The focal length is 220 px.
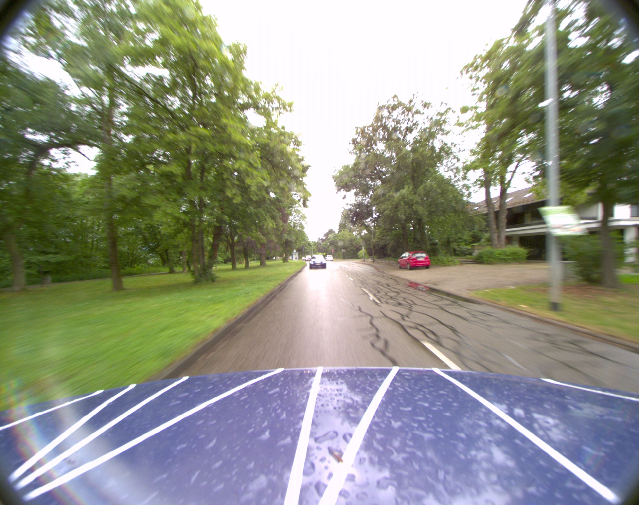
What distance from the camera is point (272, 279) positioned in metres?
13.2

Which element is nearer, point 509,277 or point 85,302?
point 85,302

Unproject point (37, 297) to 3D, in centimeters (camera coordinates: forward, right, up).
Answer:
(1205, -1519, -228)

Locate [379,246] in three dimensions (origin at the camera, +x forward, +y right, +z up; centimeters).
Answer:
(3356, 870, 132)

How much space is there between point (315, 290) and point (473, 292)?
6.52 metres

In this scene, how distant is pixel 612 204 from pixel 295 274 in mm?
14854

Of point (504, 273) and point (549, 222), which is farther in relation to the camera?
point (504, 273)

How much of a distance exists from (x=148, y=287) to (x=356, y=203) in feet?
74.2

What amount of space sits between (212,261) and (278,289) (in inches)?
217

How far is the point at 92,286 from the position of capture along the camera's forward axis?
16.1 m

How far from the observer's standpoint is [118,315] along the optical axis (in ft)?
21.2

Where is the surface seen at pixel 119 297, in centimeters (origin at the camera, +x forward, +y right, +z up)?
(1154, -1036, -216)

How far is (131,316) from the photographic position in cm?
620

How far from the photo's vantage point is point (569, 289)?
26.8 ft

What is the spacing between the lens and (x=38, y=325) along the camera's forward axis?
596 cm

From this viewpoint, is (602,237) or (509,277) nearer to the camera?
(602,237)

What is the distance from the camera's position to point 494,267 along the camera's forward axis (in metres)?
15.8

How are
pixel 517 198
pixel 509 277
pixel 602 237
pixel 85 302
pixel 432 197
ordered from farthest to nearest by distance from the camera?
pixel 517 198 > pixel 432 197 > pixel 509 277 > pixel 85 302 > pixel 602 237

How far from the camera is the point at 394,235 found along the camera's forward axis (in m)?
27.4

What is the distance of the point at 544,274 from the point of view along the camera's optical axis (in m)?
12.0

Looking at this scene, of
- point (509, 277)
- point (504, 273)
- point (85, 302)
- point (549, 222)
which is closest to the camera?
point (549, 222)

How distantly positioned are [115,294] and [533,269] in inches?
944

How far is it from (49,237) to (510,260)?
33.1 m
